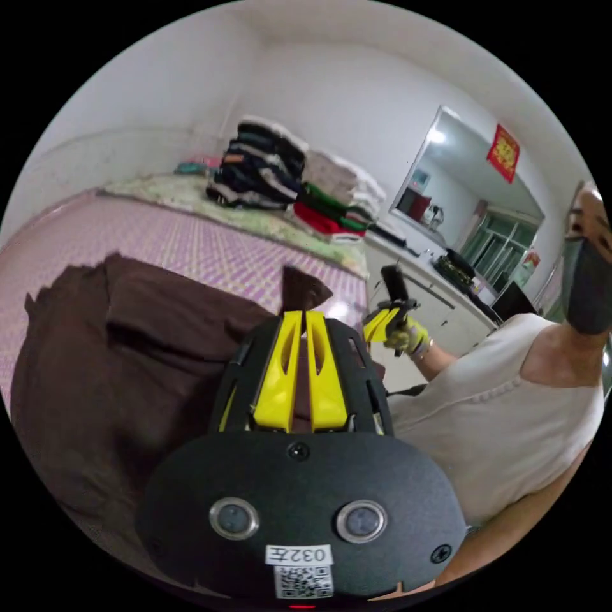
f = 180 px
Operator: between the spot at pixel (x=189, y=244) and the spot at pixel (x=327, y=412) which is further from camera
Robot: the spot at pixel (x=189, y=244)
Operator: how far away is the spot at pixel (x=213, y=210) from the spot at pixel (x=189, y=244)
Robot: 32.7 centimeters
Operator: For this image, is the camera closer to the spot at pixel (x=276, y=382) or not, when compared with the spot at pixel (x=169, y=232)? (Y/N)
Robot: Y
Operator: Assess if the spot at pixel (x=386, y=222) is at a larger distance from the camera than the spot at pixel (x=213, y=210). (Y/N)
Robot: Y
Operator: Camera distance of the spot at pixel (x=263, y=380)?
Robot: 7.4 centimeters
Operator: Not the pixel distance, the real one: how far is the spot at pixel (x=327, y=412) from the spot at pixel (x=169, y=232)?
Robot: 72.9 centimeters
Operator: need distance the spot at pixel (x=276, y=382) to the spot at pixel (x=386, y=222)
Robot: 191.0 centimeters
